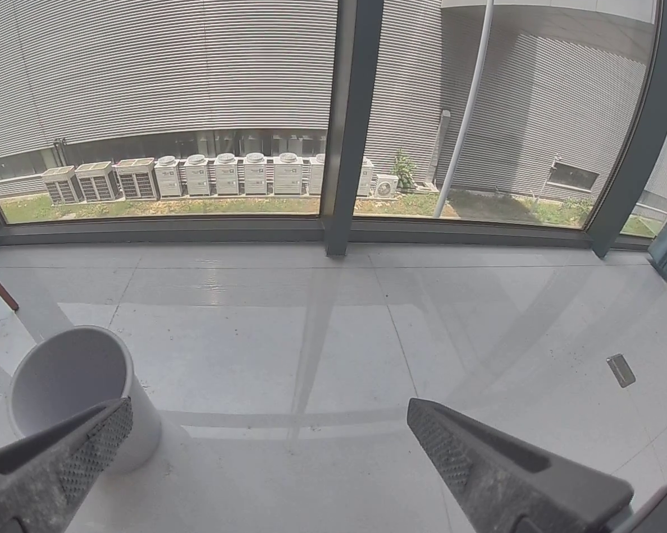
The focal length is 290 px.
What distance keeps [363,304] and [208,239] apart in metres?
0.364

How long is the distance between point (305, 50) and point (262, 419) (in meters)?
0.669

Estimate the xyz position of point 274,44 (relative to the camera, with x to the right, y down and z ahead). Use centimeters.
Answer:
(-10.1, -46.0, 50.3)

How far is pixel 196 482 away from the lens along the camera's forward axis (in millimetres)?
275

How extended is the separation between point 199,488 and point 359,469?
0.648 ft

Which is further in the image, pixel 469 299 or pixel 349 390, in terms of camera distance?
pixel 469 299

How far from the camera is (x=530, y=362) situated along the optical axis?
0.492 meters

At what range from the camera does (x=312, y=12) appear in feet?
1.532

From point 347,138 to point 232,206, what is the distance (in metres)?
0.333

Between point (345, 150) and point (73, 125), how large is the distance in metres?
0.684

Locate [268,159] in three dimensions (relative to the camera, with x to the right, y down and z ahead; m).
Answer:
(-0.149, -0.259, 0.663)

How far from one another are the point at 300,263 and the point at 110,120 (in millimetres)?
602

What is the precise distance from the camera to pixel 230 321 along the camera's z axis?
1.534 ft

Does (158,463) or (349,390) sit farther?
(349,390)

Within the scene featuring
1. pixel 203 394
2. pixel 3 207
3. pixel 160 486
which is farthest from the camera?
pixel 3 207

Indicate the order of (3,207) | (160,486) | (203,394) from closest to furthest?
(160,486)
(203,394)
(3,207)

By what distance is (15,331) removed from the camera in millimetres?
347

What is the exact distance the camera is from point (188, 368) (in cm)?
38.7

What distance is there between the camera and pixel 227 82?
54.9 centimetres

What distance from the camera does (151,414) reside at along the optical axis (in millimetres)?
275

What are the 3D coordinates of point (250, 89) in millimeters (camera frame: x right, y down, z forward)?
(-170, -394, 565)

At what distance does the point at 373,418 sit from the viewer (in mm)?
385
